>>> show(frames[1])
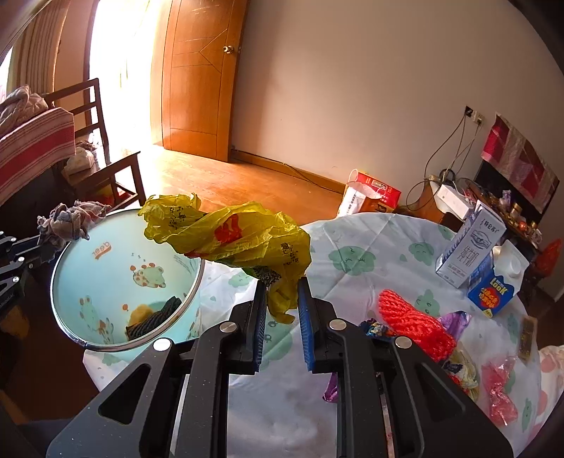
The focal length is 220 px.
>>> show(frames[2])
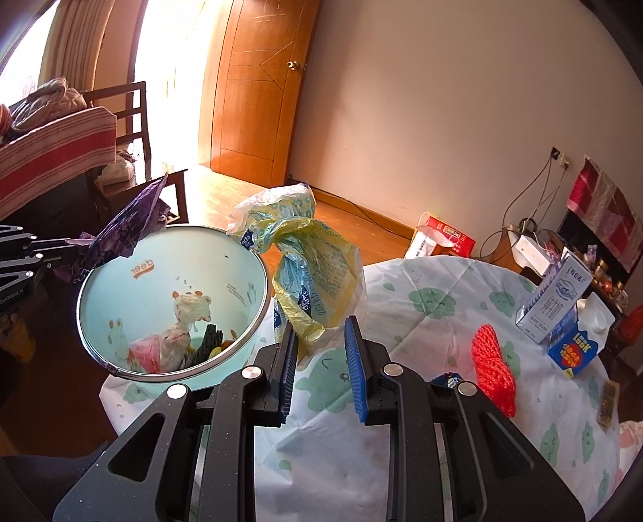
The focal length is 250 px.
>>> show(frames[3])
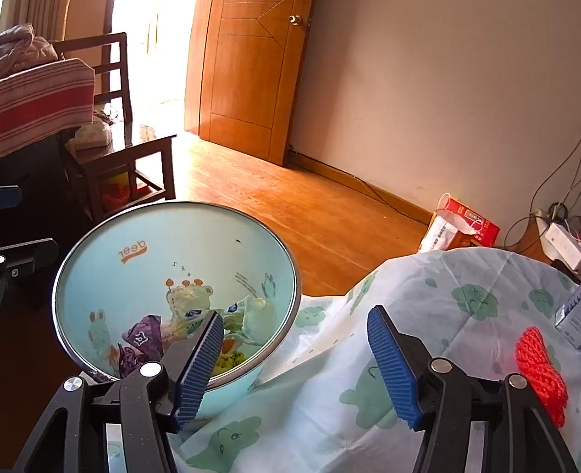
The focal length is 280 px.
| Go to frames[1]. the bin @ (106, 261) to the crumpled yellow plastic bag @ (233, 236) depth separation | 174 mm. |
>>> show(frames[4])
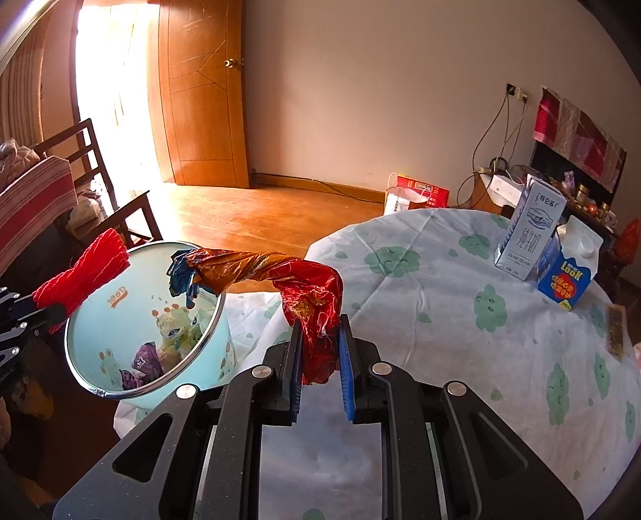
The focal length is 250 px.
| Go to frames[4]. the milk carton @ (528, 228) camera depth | 219 mm. |
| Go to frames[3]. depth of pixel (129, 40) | 2190 mm. |
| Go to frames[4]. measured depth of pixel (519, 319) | 202 mm. |
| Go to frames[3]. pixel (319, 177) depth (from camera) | 1828 mm. |
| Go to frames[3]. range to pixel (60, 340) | 141 mm. |
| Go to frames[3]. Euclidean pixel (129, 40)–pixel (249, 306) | 3437 mm. |
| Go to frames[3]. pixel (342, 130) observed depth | 1639 mm. |
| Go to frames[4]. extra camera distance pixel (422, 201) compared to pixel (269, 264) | 1099 mm. |
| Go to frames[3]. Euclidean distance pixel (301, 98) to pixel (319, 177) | 537 mm. |
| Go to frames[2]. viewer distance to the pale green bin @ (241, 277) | 320 mm. |
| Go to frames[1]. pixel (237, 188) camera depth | 1506 mm. |
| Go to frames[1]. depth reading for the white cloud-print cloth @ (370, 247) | 282 mm. |
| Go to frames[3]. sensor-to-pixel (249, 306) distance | 271 mm. |
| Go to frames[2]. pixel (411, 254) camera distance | 1312 mm. |
